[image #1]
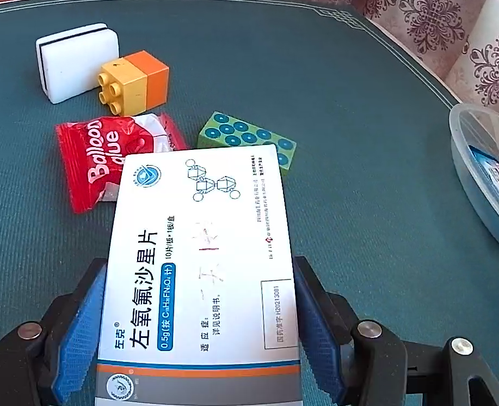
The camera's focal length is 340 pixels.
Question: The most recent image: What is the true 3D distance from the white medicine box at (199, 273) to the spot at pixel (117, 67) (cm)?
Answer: roughly 16.8 cm

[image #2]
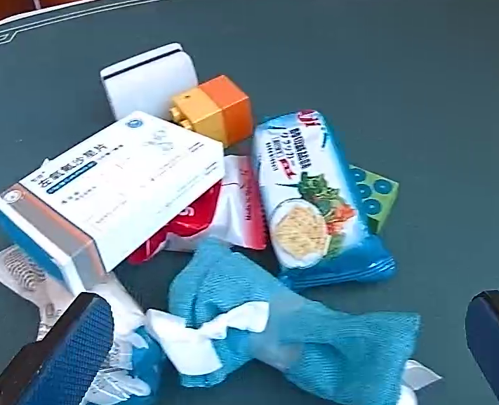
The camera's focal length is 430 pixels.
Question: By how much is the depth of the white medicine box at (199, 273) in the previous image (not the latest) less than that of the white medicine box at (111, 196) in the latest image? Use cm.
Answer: 7.3 cm

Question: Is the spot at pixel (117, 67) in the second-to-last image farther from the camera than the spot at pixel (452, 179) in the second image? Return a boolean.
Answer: false

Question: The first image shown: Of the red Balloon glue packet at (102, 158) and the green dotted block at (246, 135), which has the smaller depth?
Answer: the red Balloon glue packet

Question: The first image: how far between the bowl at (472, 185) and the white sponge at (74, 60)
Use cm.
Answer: roughly 32.6 cm

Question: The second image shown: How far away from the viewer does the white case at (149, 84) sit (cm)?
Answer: roughly 26.8 cm

